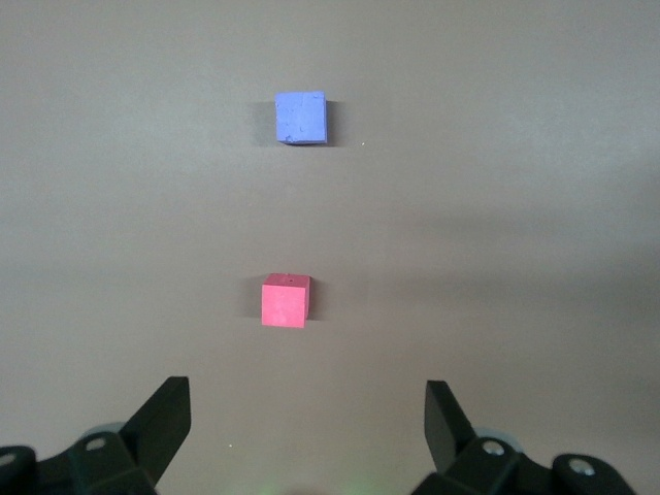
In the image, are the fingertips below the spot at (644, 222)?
Yes.
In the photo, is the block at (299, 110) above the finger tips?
Yes.
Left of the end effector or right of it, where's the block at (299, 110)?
Left, I think.
